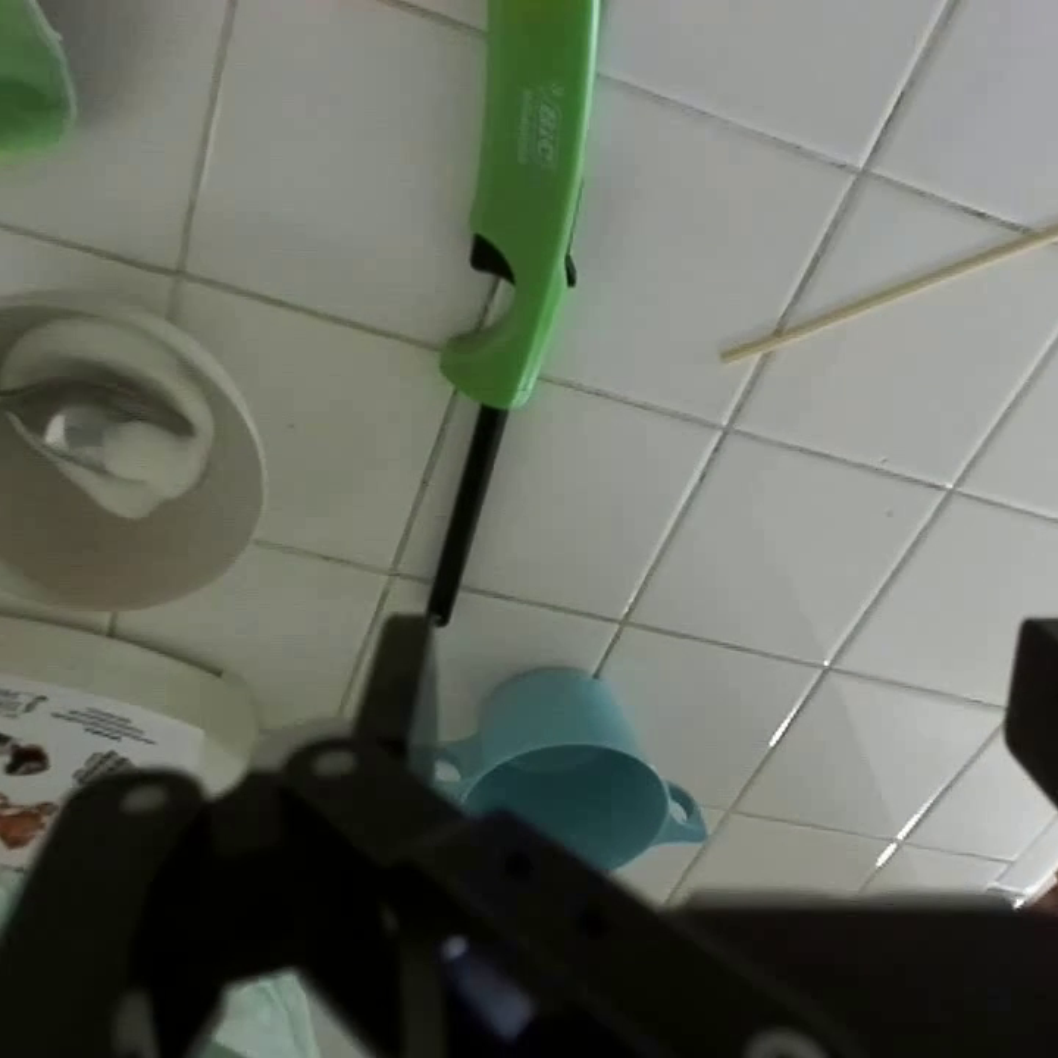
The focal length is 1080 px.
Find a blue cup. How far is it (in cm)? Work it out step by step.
Pixel: (592, 803)
Edges: (486, 703), (640, 852)
Apparent size = sqrt((640 - 486)^2 + (852 - 703)^2) = 214 px
Actual size ≈ 10.1 cm
Depth = focal length * actual size / apparent size = 1080 * 10.1 / 214 = 51.0 cm
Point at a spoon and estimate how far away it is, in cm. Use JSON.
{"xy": [63, 409], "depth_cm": 39.5}
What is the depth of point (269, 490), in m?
0.448
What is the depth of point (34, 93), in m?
0.336
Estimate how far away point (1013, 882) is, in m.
0.660
